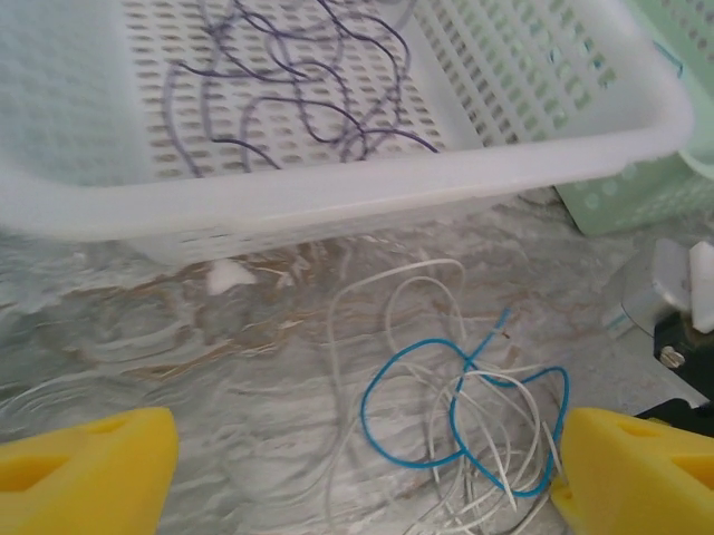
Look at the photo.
If you covered the half of the photo that does show the part of the teal basket at (673, 186), which half would stay visible, left or right? -> Left
Would the part of the teal basket at (673, 186) survive a crop that discards the right half of the image? -> No
